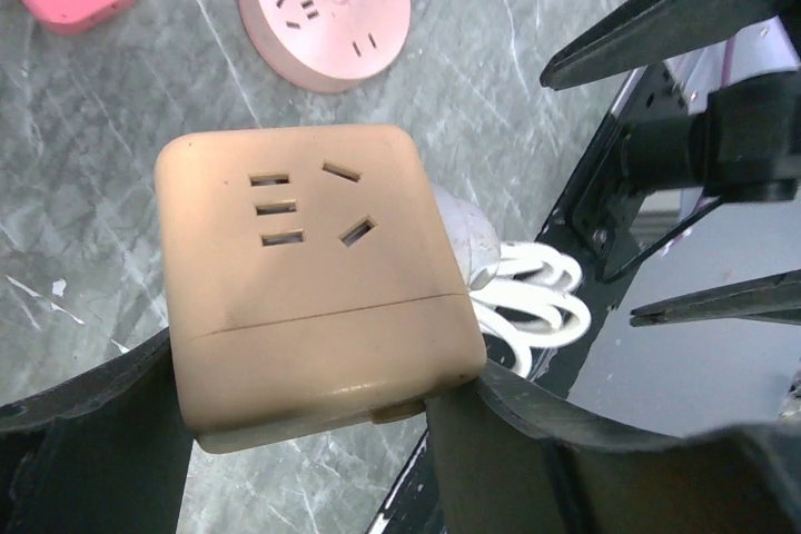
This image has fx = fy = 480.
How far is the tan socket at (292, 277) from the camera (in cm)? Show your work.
Real span: about 5.2 cm
Opposite edges: (168, 301), (450, 247)
Span in pixels = sqrt((450 - 168)^2 + (301 - 247)^2) = 287 px
Distance = focal length * real span / span in pixels = 480 * 5.2 / 287 = 8.7 cm
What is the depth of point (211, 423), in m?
0.075
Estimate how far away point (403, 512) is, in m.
0.349
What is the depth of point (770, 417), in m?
0.606
